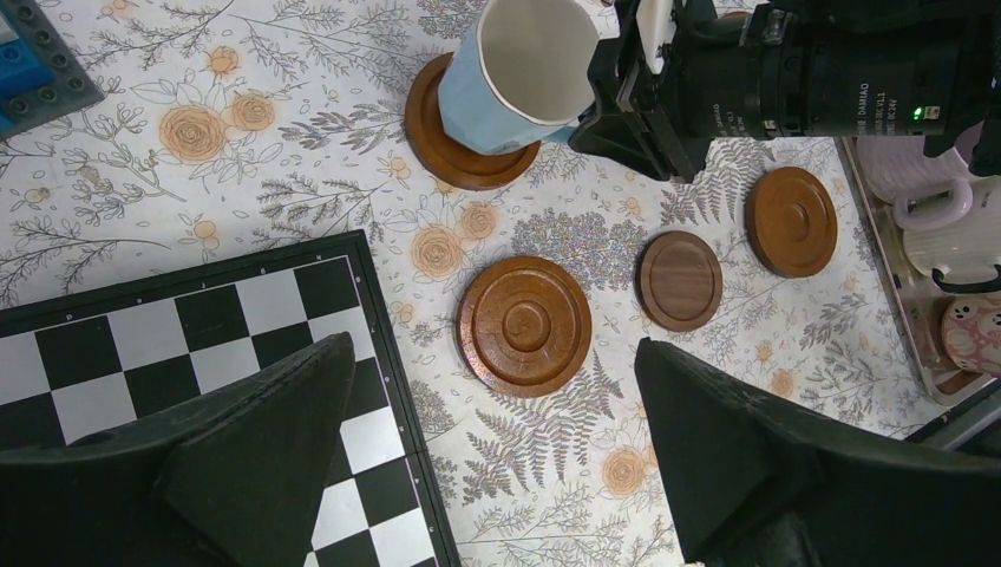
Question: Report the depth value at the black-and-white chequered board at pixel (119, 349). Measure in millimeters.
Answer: 298 millimeters

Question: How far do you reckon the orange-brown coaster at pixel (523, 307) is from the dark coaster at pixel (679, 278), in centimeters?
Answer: 15 centimeters

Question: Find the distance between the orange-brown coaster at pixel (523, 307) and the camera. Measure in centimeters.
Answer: 40 centimeters

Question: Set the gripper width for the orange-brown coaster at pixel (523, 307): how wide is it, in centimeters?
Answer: 11 centimeters

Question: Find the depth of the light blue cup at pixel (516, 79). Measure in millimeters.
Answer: 334 millimeters

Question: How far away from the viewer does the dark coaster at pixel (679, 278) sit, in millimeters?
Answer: 447 millimeters

